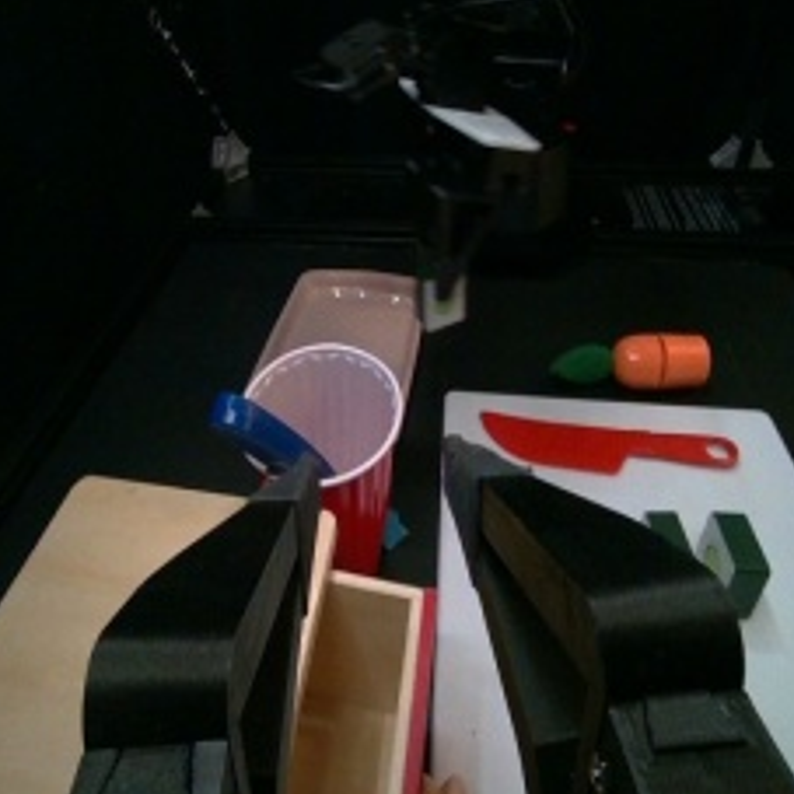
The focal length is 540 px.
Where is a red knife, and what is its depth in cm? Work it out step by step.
Position in the image: (606, 445)
Edges: (492, 438), (739, 461)
Size in the image = √((739 - 492)² + (461 - 438)²) = 248 px
True size ≈ 18.4 cm
Depth = focal length · true size / size in the image = 540 · 18.4 / 248 = 40.1 cm
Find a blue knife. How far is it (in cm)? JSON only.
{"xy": [264, 435], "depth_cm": 24.4}
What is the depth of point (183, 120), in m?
0.685
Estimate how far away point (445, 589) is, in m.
0.350
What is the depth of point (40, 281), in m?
0.459
